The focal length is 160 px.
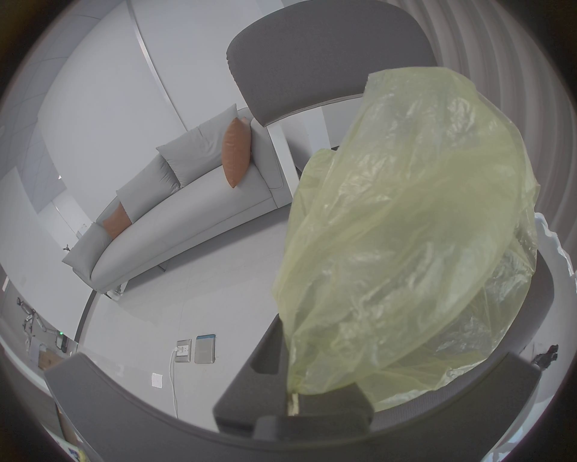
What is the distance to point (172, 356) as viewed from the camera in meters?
0.56

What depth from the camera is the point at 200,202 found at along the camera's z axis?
780 millimetres

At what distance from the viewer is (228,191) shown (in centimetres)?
77.3
